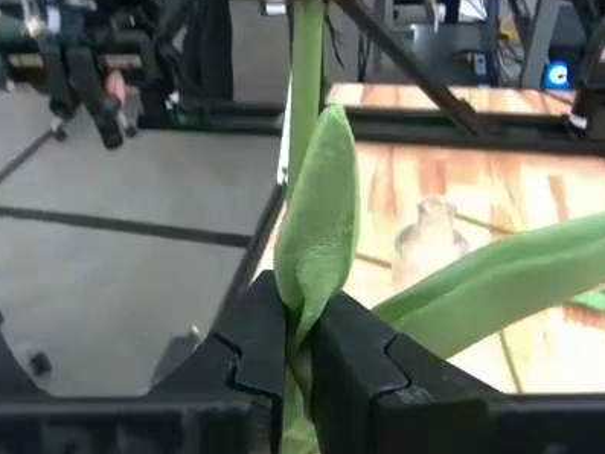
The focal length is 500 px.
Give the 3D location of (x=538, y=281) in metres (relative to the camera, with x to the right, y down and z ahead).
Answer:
(0.058, 0.013, 0.128)

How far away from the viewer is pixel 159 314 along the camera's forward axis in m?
1.562

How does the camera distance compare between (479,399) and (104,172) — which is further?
(104,172)

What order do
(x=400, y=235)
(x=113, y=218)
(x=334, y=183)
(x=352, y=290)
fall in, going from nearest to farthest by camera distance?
1. (x=334, y=183)
2. (x=400, y=235)
3. (x=352, y=290)
4. (x=113, y=218)

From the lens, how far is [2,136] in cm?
251.1

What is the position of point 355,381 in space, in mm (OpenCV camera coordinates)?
(7, 20, 66)

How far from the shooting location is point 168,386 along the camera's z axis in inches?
2.36

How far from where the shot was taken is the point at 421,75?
2.090ft

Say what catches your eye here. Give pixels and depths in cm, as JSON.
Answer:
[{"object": "stem", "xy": [307, 72], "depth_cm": 10.4}]

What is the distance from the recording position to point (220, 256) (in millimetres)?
1749

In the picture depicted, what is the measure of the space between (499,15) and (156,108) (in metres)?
2.354

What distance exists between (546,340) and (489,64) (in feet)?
6.807

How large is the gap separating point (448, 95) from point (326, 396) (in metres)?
0.625

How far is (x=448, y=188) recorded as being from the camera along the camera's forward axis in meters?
0.611

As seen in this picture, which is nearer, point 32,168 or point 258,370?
point 258,370

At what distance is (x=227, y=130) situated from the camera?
0.738 m

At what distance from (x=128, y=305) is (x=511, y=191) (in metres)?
1.316

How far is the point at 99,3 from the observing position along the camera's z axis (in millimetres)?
566
